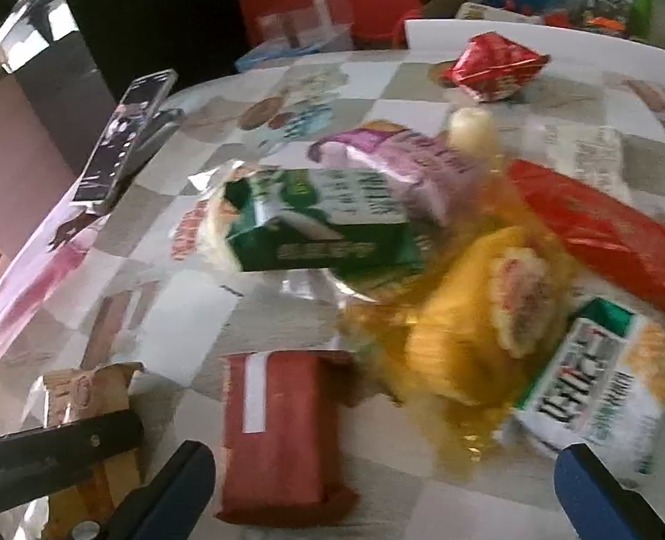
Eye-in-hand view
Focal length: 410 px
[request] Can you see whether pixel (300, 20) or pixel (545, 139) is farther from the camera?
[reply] Pixel (300, 20)
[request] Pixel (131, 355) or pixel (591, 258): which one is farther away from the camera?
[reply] Pixel (131, 355)
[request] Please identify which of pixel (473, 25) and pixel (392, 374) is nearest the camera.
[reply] Pixel (392, 374)
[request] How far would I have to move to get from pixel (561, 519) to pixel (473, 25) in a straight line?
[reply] About 0.436 metres
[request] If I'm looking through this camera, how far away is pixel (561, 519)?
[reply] About 0.109 metres
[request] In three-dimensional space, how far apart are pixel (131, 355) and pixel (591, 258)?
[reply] About 0.252 metres
